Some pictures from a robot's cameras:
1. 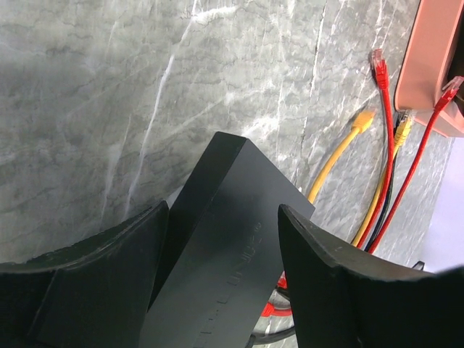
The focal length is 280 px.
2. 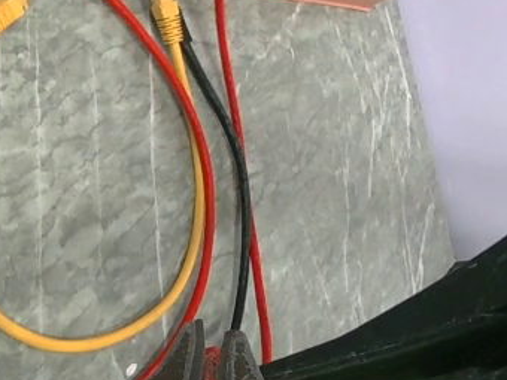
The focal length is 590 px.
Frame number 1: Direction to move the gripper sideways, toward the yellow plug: right.
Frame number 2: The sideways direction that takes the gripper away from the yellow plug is right.
